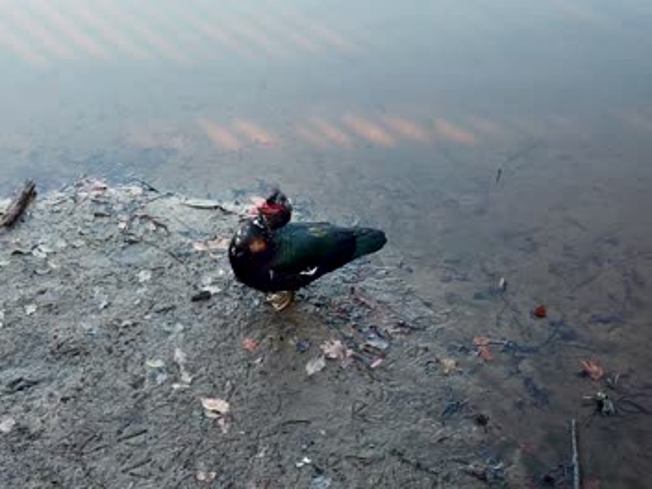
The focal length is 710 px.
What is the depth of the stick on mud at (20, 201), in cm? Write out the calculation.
Edge pixels: (35, 182), (2, 228)
True span ≈ 43.5 cm
Span in the image = √((35 − 2)² + (228 − 182)²) = 57 px
Distance from the camera = focal length × true span ÷ span in the image = 710 × 43.5 ÷ 57 = 541.8 cm
